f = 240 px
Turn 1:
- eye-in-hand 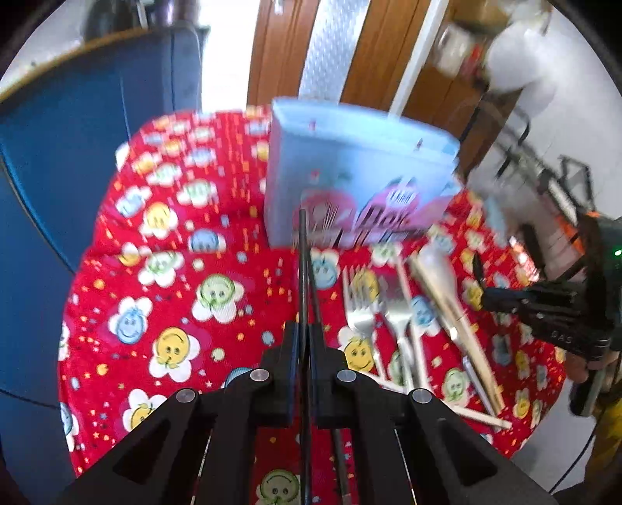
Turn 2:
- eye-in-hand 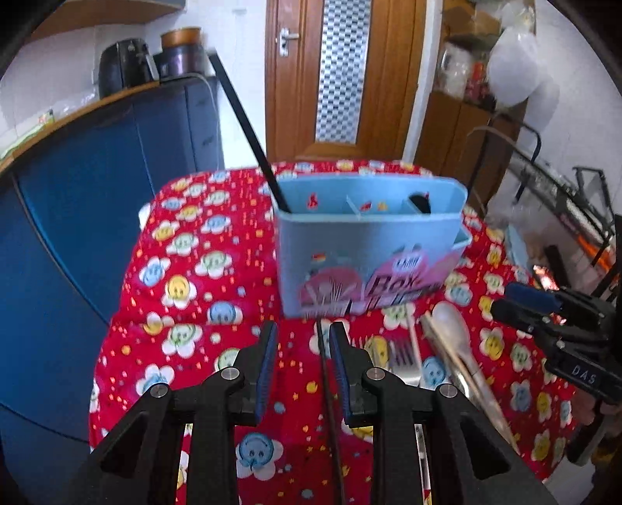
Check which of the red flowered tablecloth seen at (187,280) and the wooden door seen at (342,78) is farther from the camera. I'd go with the wooden door.
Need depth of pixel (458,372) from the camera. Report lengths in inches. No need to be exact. I'd estimate 7 inches.
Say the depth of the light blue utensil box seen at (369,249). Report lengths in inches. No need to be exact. Maybe 6 inches.
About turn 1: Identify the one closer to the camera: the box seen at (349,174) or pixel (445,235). It looks like the box seen at (349,174) is nearer.
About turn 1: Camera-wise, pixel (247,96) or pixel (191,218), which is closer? Pixel (191,218), by the look of it.
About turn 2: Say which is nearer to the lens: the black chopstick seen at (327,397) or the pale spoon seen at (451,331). The black chopstick is the nearer one.
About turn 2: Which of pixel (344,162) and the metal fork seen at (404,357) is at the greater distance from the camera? The more distant is pixel (344,162).
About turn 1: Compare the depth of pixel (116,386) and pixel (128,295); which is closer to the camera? Pixel (116,386), by the look of it.
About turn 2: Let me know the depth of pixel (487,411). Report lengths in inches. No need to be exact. I'd say 5 inches.
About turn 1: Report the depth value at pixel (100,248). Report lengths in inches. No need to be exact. 7 inches or so.
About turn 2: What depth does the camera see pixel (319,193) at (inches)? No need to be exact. It's 8 inches away.
